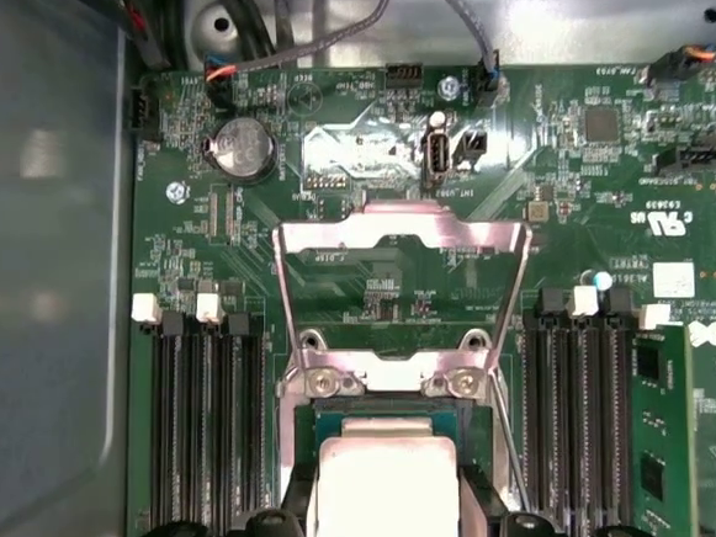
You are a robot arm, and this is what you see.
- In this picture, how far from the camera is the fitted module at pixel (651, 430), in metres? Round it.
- 0.14m
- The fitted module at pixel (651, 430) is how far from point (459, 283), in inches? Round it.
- 3in
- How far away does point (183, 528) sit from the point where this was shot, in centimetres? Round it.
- 10cm
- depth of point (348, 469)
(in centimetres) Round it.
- 14cm
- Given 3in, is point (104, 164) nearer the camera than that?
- no
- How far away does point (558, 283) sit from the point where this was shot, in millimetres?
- 164mm
